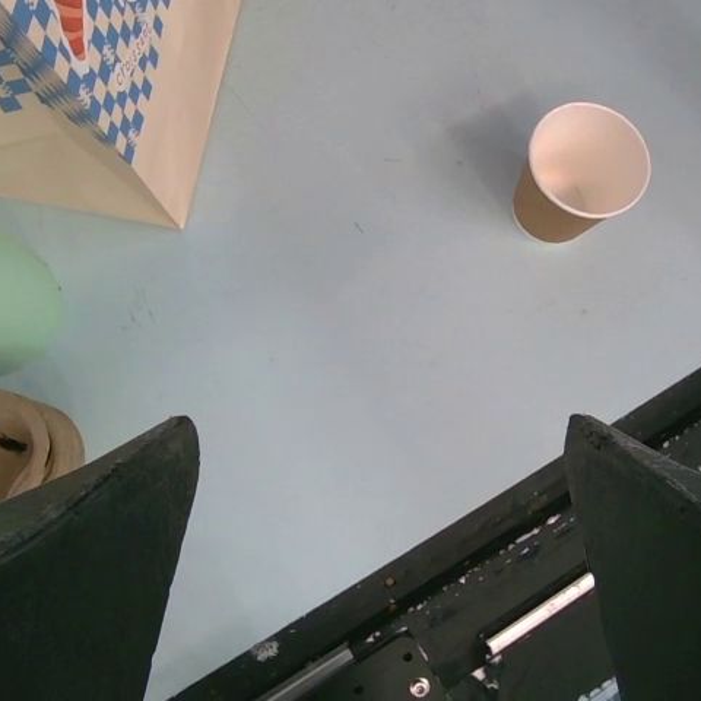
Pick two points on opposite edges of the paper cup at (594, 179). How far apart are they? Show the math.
Physical size: about 9.1 cm
Opposite edges: (528, 160), (642, 194)
Size in the image = sqrt((642 - 528)^2 + (194 - 160)^2) = 119 px
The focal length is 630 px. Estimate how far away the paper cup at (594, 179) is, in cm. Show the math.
Depth = focal length * physical size / size in the image = 630 * 9.1 / 119 = 48.2 cm
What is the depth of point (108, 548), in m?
0.101
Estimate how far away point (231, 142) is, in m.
0.516
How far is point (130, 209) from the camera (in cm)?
48.0
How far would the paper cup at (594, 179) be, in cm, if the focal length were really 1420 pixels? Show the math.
Depth = focal length * physical size / size in the image = 1420 * 9.1 / 119 = 108.6 cm
